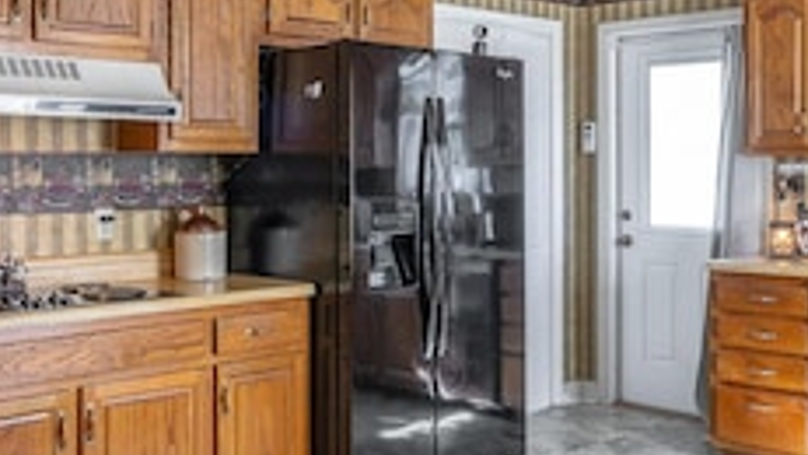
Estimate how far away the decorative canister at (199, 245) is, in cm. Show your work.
Opposite edges: (199, 207), (199, 283)
Physical span ~ 28.6 cm
Span in the image = 283 - 207 = 76 px
Focal length ~ 1060 px
Depth = focal length * physical span / span in the image = 1060 * 28.6 / 76 = 398.9 cm
